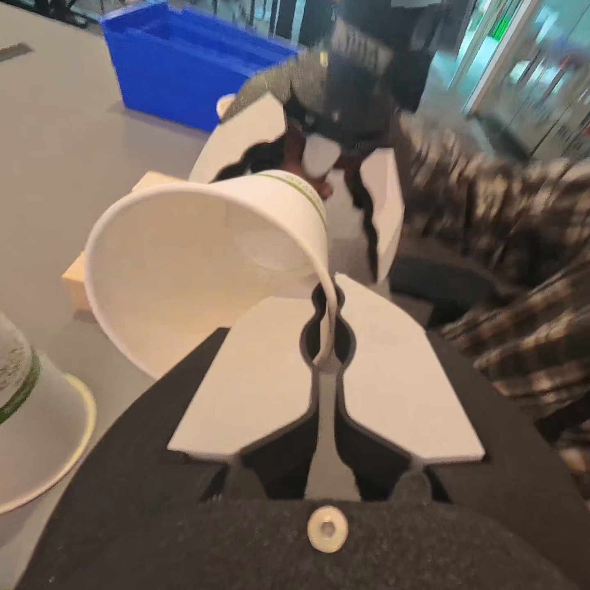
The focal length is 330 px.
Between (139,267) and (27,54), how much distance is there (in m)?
0.66

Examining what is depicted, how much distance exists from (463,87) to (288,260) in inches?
220.65

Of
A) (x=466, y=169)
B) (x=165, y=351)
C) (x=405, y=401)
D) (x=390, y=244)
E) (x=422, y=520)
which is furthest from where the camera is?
(x=466, y=169)

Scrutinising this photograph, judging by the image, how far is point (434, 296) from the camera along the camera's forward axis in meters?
0.46

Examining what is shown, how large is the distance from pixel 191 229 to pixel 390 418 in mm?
113

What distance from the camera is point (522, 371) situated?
292 millimetres

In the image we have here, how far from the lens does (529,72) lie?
119.56 inches

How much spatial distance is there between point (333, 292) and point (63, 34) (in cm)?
81.9

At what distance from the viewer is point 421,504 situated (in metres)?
0.05

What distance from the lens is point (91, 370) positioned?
0.26 metres

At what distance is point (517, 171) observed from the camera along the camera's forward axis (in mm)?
343

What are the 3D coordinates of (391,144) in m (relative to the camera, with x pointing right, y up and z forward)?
(0.069, 0.105, 0.227)

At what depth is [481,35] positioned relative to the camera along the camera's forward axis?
3.92 meters

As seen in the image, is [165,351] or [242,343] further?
[165,351]

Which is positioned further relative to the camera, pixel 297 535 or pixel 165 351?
pixel 165 351

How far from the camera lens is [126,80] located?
0.49m

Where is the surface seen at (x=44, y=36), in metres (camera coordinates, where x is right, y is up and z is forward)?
(-0.417, 0.434, 0.618)

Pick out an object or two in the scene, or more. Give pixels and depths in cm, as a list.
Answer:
- bench (23, 146): 41.3 cm
- white cup (210, 262): 15.8 cm
